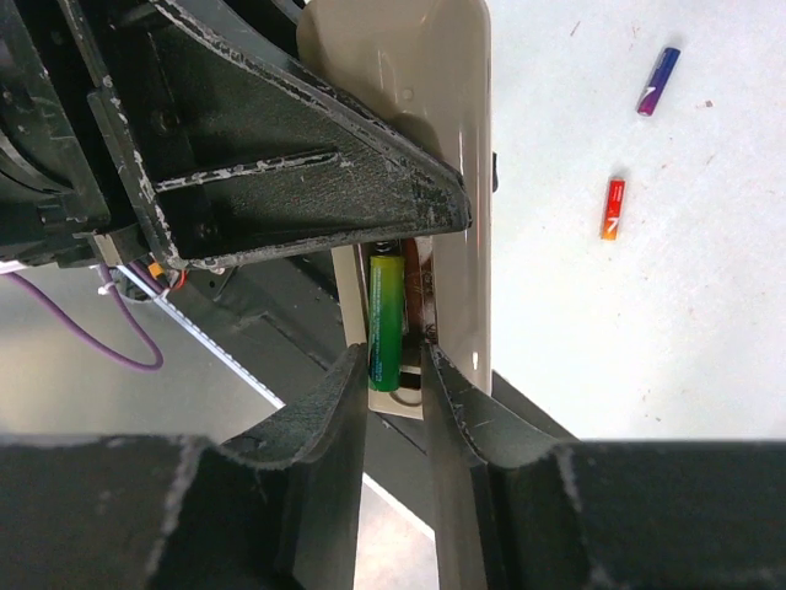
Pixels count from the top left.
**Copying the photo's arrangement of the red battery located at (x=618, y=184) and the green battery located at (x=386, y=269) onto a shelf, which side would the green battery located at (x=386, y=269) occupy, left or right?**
left

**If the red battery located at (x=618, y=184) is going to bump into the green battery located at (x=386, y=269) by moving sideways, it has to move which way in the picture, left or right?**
left

